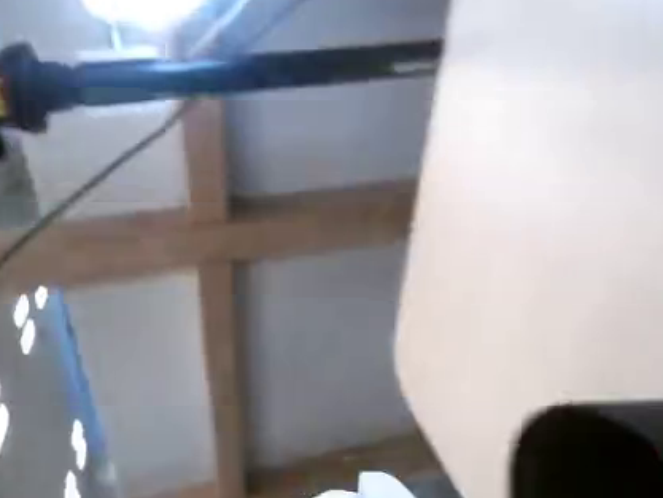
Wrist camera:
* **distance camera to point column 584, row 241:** 31.0 cm
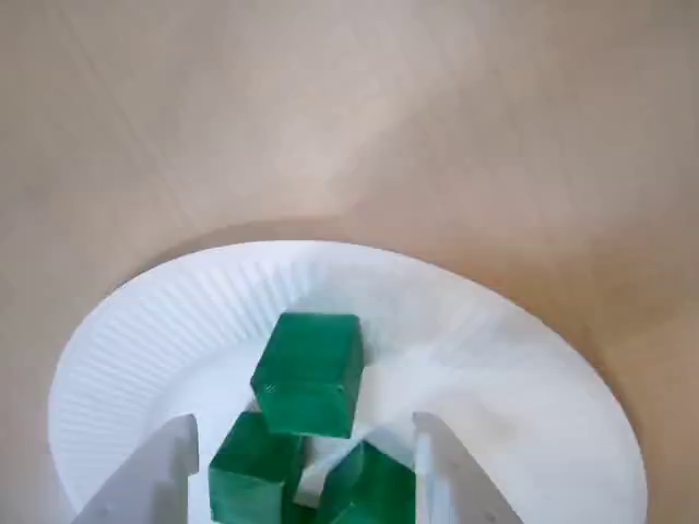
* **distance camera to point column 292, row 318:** 11.9 cm
